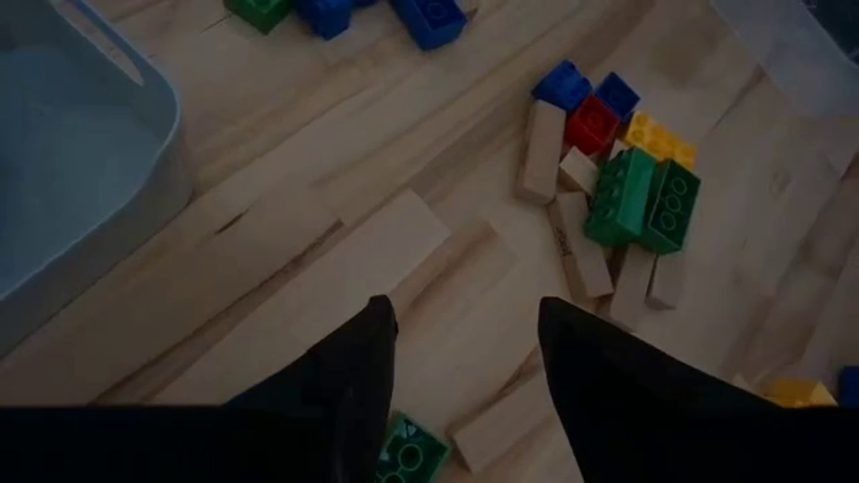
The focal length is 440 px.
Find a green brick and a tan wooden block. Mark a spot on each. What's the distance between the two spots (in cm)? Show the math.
Green brick: pixel (619, 205), depth ≈ 28.0 cm
Tan wooden block: pixel (544, 145), depth ≈ 31.4 cm
Offset across the image ≈ 6.2 cm
Depth offset = 31.4 − 28.0 = 3.4 cm
Straight-line distance = √(offset across the image² + depth offset²) = √(6.2² + 3.4²) = 7.1 cm
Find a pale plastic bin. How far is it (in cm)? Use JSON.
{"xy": [94, 173], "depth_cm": 23.0}
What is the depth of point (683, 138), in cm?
38.2
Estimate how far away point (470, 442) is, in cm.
24.9
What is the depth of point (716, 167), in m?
0.386
